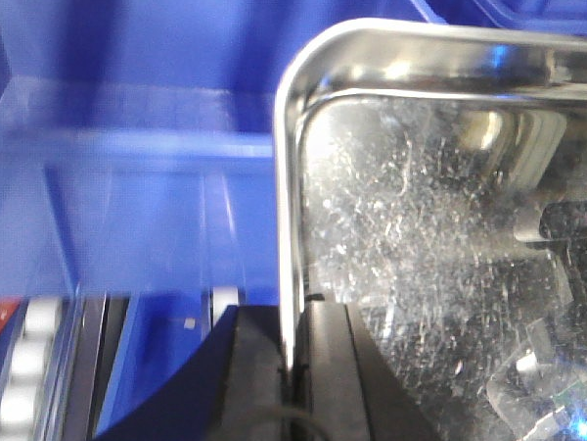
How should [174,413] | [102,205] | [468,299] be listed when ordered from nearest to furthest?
[174,413] → [468,299] → [102,205]

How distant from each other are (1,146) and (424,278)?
9.36 inches

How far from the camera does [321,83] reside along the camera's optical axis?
0.16m

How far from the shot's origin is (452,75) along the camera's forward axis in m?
0.18

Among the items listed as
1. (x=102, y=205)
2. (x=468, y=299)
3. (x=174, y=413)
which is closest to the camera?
(x=174, y=413)

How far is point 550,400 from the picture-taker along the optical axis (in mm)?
159

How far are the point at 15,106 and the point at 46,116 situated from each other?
0.03 metres

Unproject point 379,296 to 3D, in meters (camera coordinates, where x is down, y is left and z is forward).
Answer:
(0.023, -0.026, 0.149)

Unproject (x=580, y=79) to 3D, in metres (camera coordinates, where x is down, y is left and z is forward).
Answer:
(-0.056, -0.115, 0.194)

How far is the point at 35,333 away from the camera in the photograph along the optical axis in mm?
420

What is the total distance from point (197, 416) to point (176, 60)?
1.765ft

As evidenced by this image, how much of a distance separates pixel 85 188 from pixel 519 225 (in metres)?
0.24

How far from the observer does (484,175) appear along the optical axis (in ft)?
0.58

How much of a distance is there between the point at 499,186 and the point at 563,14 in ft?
1.72

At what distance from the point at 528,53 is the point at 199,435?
17.4 centimetres

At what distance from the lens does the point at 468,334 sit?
0.505 ft

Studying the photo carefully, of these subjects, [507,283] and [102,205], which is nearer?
[507,283]

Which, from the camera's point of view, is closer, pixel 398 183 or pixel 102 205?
pixel 398 183

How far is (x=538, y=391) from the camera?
159mm

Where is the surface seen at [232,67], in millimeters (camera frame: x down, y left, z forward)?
(-188, 75, 581)

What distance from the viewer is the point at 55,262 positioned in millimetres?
344

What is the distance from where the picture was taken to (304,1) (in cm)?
55.7

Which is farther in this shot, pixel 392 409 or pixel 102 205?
pixel 102 205
